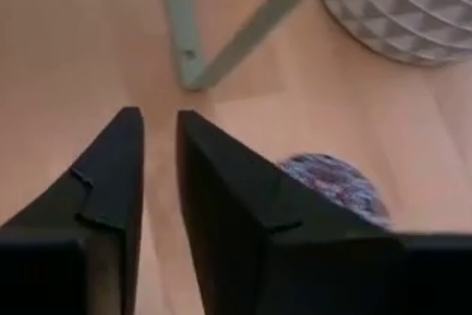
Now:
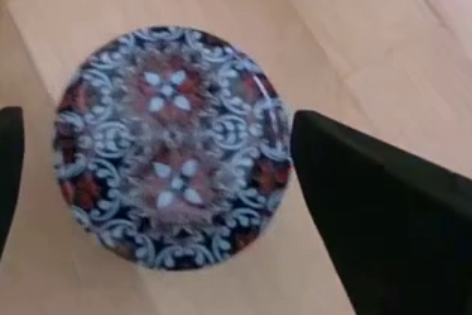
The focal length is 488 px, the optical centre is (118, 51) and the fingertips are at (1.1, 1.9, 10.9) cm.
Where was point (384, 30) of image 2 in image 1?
[445, 203]
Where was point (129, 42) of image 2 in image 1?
[311, 159]
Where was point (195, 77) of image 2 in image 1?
[345, 191]
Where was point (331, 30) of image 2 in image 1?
[411, 190]
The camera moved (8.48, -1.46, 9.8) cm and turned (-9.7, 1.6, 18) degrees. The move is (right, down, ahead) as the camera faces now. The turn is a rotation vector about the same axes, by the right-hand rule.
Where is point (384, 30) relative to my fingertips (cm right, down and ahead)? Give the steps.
Match in image 1: (445, 203)
Lens distortion: too large to triangulate
Estimated depth ≈ 17.9 cm
Right of the camera = (x - centre x) · depth / focal length = (384 - 118) · 17.9 / 488 = 9.8 cm
Down from the camera = (y - centre y) · depth / focal length = (30 - 51) · 17.9 / 488 = -0.8 cm
From the fingertips = (right, down, depth) - fingertips = (9.8, -0.8, 17.9) - (1.1, 1.9, 10.9) = (8.7, -2.7, 7.0) cm
Between the fingers? no
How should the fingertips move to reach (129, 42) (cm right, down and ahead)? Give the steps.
Match in image 1: (311, 159)
Lens distortion: small
With the camera's turn undone = (311, 159) rotated by (9.7, -1.6, -18) degrees = (304, 15)
Disparity in x = 304 - 129 = 175 px
Pixels from centre = 304 - 118 = 186 px
Depth = (focal length · move right - pixels from centre · move ahead) / disparity = (488 · 8.48 - 186 · 9.8) / 175 = (4138.24 - 1822.8) / 175 = 2315.44 / 175 = 13.2 cm
Right of the camera = (x - centre x) · depth / focal length = (129 - 118) · 13.2 / 488 = 0.3 cm
Down from the camera = (y - centre y) · depth / focal length = (42 - 51) · 13.2 / 488 = -0.2 cm
From the fingertips = (right, down, depth) - fingertips = (0.3, -0.2, 13.2) - (1.1, 1.9, 10.9) = (-0.8, -2.1, 2.3) cm
Between the fingers? no
